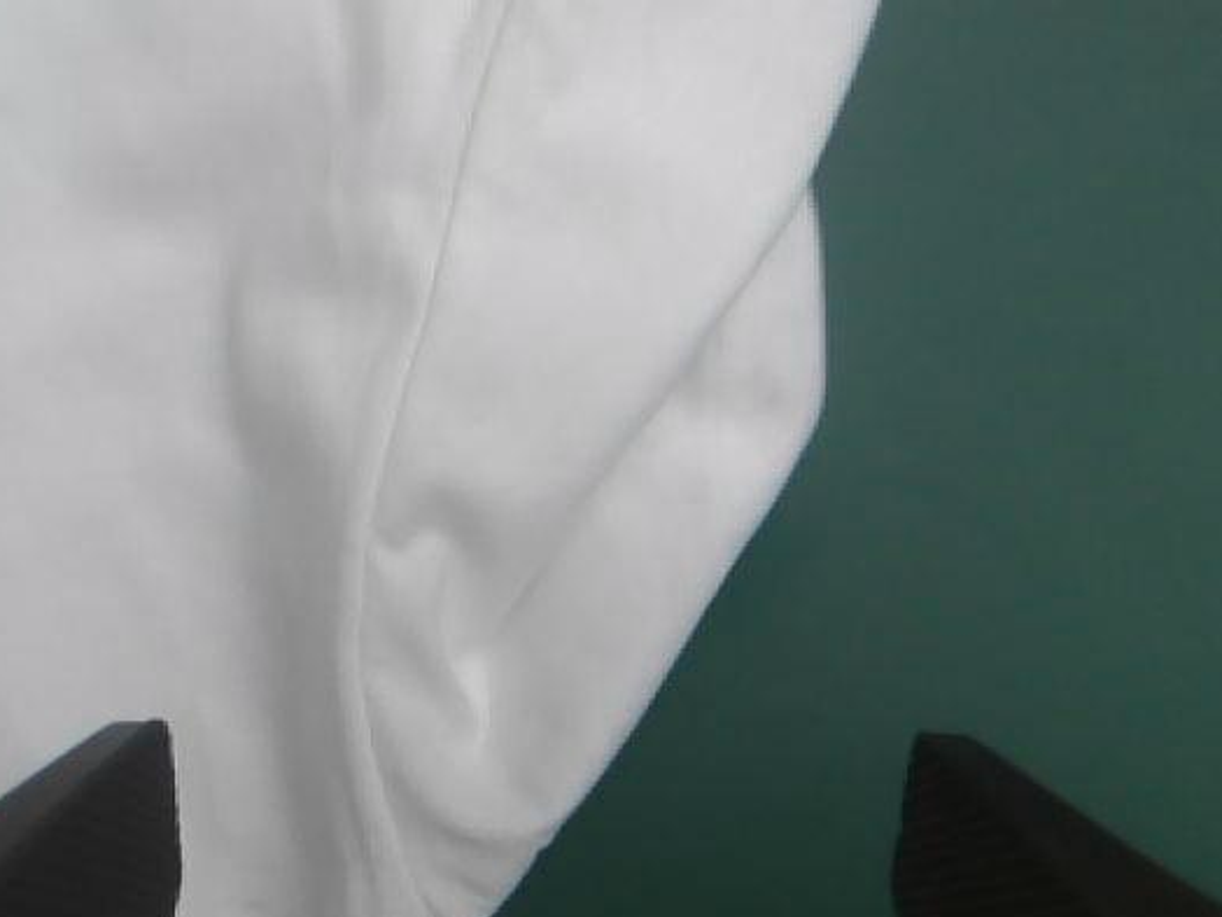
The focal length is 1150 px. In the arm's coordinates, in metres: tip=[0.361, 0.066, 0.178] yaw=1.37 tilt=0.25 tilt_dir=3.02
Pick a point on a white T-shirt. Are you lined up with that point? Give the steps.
White T-shirt: at (308, 383)
Spot straight below the gripper: (542, 640)
Gap right in the image ≈ -0.041 m
Gap up in the image ≈ 0.044 m
Image right, in the arm's axes = (cos(yaw), sin(yaw)) = (cos(1.37), sin(1.37)) = (0.199, 0.980)
Image up, in the arm's axes = (-sin(yaw), cos(yaw)) = (-0.980, 0.199)
Move = gap right · image right + gap up · image up = -0.041 · (0.199, 0.980) + 0.044 · (-0.980, 0.199) = (-0.051, -0.031) m
New position = tip + move = (0.361, 0.066) + (-0.051, -0.031) = (0.310, 0.035) m
Length of the move = √((-0.051)² + (-0.031)²) = 0.060 m
Lined up (within 0.02 m)? 0.060 ≥ 0.02, so no
